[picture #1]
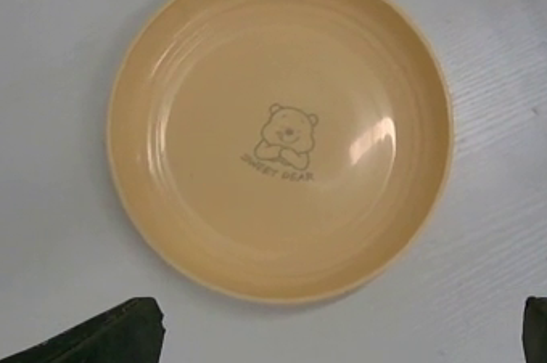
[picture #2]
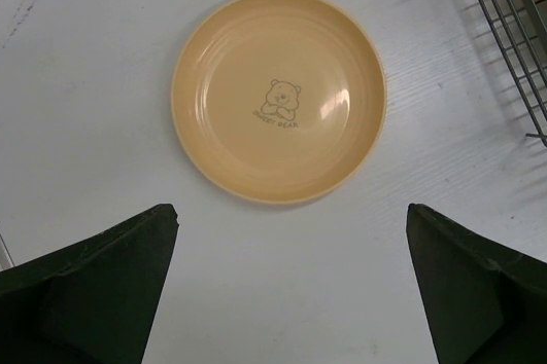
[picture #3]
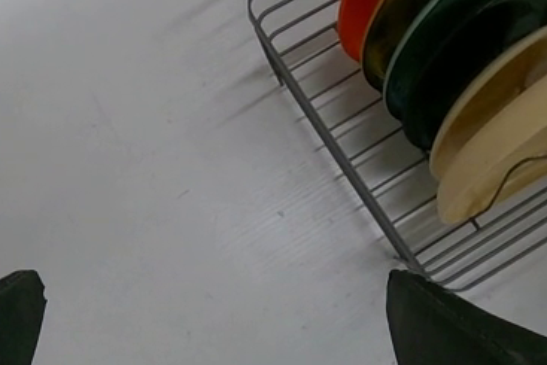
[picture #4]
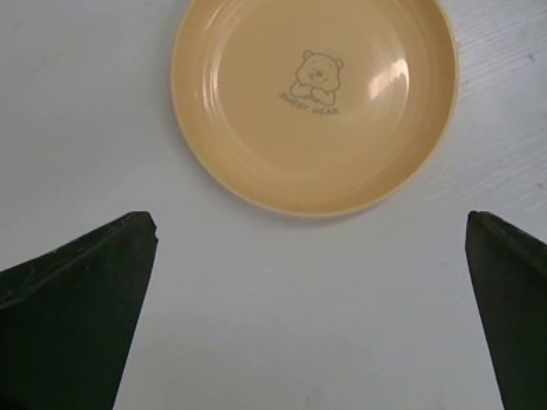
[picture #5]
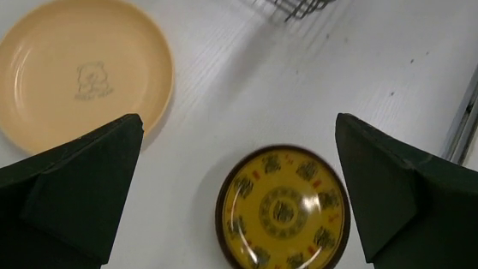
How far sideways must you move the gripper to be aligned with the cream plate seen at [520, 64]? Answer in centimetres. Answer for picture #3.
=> 18.6 cm right
